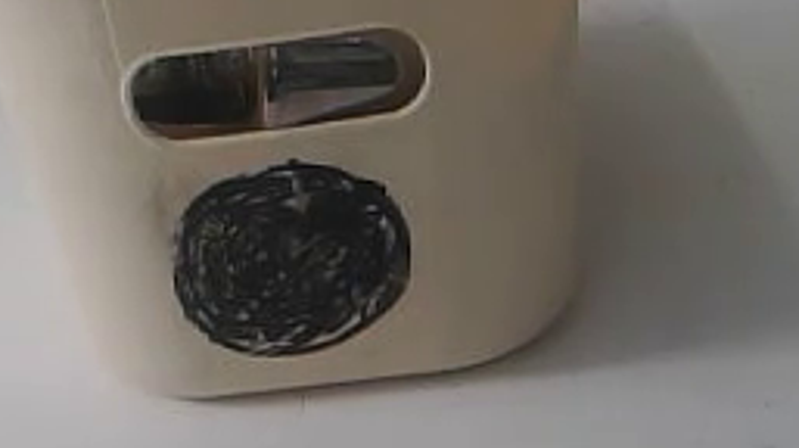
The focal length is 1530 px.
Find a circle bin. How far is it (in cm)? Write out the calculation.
Location: (399, 241)
Opposite edges: (7, 107), (575, 17)
Size in pixels = sqrt((575 - 7)**2 + (107 - 17)**2) = 575 px
Physical size ~ 15.5 cm
Depth = focal length * physical size / size in pixels = 1530 * 15.5 / 575 = 41.2 cm
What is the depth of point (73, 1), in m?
0.380
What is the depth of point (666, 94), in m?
0.595
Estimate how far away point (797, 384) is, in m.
0.427
